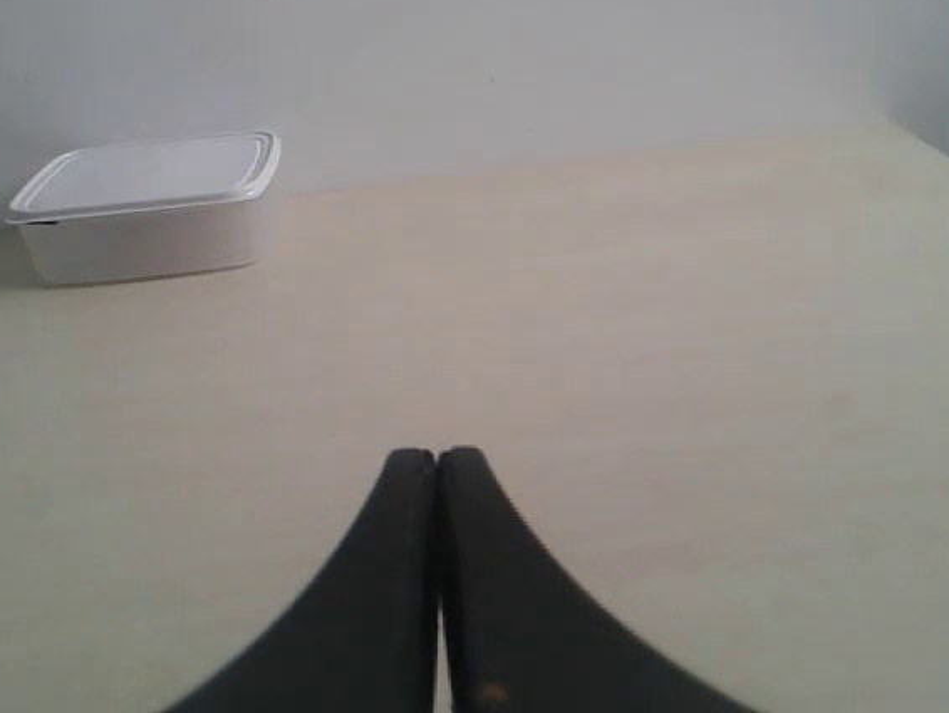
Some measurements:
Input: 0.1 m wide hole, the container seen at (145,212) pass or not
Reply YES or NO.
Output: NO
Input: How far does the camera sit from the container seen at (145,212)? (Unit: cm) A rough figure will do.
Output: The camera is 60 cm from the container seen at (145,212).
